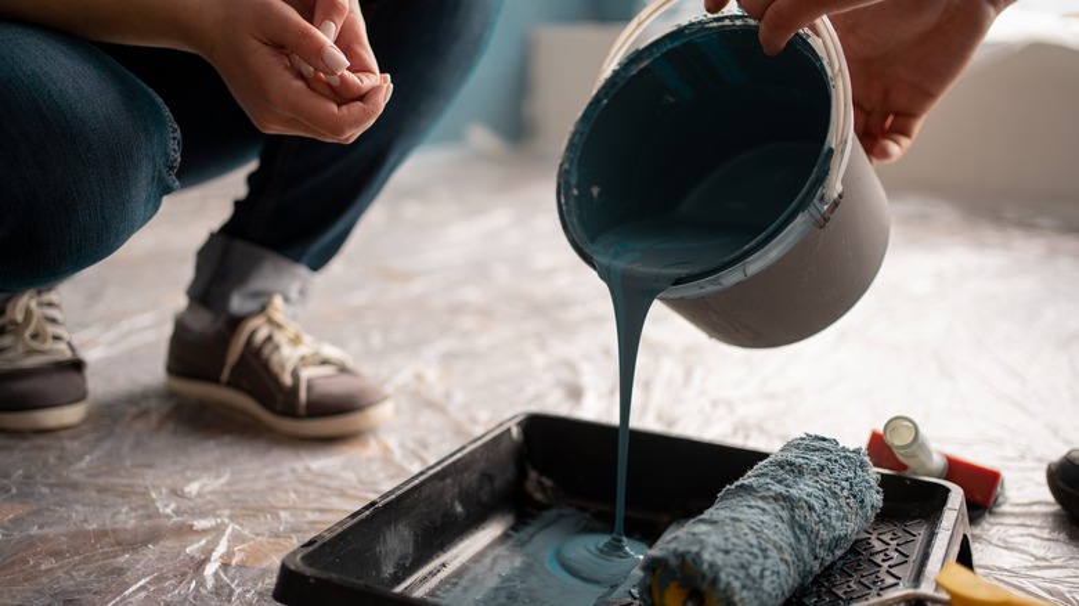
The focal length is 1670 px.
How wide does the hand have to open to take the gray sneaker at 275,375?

Approximately 0.11 meters.

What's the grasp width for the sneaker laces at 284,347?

About 0.07 meters, judging by the image.

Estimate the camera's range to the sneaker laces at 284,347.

Somewhere near 1.45 meters.

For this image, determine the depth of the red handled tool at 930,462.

Looks like 1.26 meters.

